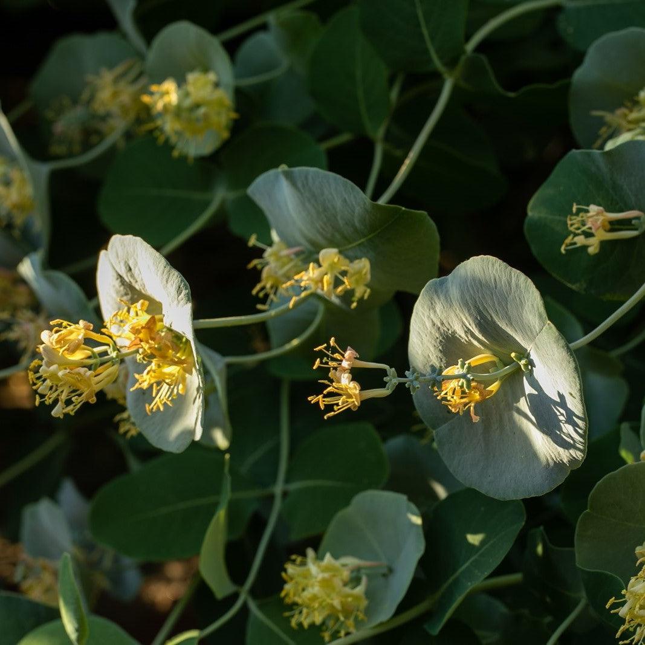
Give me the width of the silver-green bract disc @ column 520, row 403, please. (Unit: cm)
4.3
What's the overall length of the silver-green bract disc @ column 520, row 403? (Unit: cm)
6.4
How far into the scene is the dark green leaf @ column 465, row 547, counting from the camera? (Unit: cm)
38.8
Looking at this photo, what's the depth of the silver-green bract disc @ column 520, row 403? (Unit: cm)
35.1
